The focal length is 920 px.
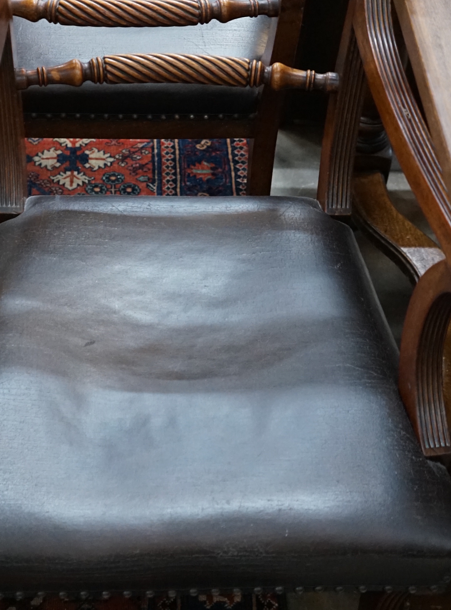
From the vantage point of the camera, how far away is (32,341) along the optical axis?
0.95 metres

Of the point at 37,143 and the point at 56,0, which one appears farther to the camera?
the point at 37,143

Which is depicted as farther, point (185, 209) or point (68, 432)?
point (185, 209)

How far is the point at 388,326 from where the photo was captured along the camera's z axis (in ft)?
3.42

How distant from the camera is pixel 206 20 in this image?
111 centimetres

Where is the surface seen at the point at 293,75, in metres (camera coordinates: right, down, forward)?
(0.08, -0.28, 1.11)

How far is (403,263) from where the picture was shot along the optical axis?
1546 mm

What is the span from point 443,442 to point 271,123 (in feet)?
1.89

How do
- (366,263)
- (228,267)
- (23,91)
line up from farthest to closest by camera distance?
(366,263)
(23,91)
(228,267)

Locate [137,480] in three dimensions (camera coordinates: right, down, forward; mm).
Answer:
(-82, 162, 856)

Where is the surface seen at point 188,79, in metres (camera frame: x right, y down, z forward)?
(-0.05, -0.27, 1.11)

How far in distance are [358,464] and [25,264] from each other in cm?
43

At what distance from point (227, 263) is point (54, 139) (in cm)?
100

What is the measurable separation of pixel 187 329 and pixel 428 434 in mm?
272

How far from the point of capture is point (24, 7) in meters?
1.03

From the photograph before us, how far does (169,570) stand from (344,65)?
0.60 metres

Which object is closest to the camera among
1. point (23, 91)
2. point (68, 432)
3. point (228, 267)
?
point (68, 432)

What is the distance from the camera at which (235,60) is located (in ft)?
3.68

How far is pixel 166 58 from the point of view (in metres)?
1.10

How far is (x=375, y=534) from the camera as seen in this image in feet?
2.78

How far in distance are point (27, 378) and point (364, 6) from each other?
54cm

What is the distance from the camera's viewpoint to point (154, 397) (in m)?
0.93

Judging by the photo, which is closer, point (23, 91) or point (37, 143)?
point (23, 91)
